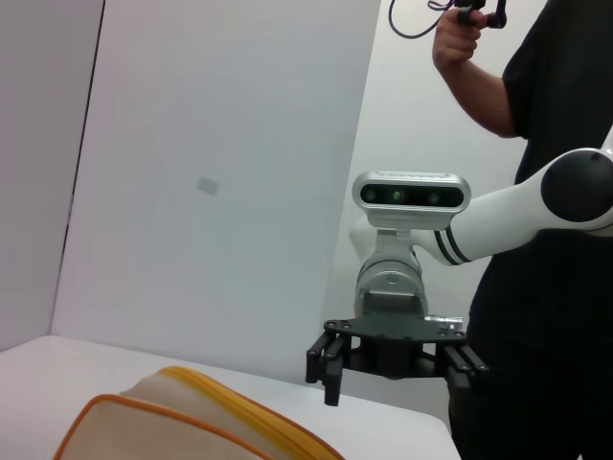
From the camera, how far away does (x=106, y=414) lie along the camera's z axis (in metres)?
0.356

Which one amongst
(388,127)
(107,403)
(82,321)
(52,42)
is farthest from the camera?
(388,127)

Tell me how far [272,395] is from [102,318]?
11.90 inches

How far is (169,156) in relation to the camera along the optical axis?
894 millimetres

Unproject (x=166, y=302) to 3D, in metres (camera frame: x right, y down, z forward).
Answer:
(-0.207, 0.108, 0.904)

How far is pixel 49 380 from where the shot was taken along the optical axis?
0.722 metres

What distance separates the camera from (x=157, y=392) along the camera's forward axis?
38.5 cm

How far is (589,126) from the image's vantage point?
87.4 centimetres

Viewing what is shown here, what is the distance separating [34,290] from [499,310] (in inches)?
29.80

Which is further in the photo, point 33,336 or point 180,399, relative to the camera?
point 33,336

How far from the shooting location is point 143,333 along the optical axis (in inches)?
35.73

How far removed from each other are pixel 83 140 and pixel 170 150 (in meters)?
0.136

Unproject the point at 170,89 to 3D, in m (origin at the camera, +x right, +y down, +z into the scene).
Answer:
(-0.197, -0.217, 0.889)

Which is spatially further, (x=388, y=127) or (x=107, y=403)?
(x=388, y=127)

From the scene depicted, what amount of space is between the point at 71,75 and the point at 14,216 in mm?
220

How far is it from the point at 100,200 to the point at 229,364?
0.322 meters

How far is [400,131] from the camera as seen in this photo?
1.671 m

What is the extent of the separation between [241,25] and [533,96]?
0.504 metres

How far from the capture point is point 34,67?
0.748m

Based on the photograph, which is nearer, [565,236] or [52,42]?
[52,42]

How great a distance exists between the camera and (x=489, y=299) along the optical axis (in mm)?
1053

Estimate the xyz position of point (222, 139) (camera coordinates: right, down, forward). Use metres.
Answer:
(-0.117, -0.142, 0.885)

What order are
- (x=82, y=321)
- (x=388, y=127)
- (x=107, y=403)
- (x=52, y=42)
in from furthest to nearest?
(x=388, y=127)
(x=82, y=321)
(x=52, y=42)
(x=107, y=403)
